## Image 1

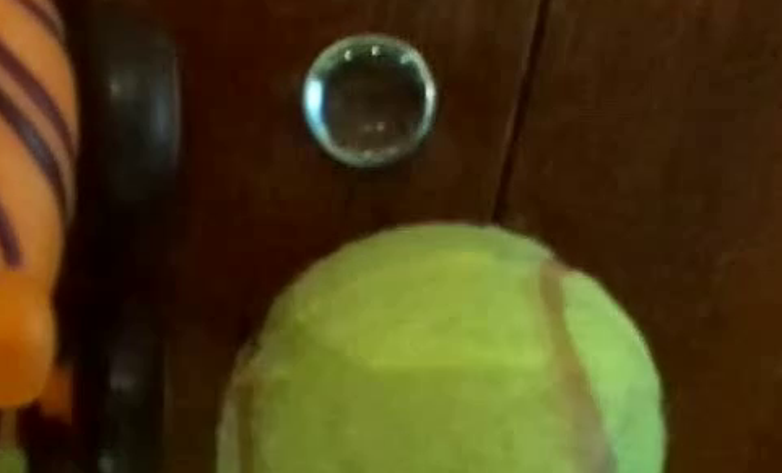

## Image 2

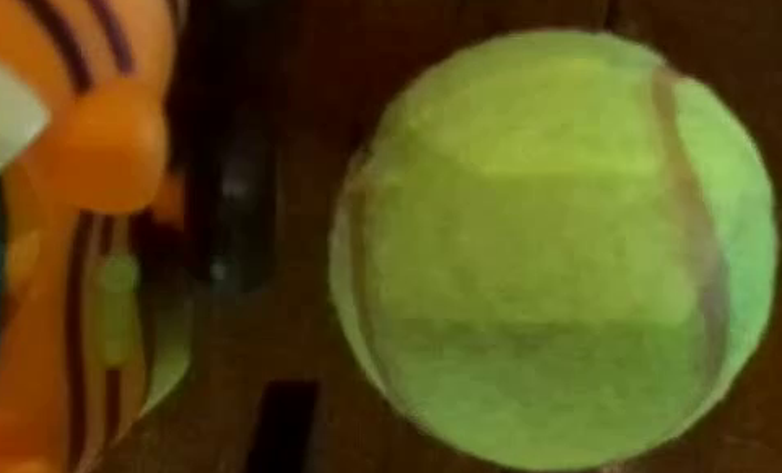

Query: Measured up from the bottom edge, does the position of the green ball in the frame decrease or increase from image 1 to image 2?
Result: increase
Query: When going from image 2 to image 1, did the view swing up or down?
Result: up
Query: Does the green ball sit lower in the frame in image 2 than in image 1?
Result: no
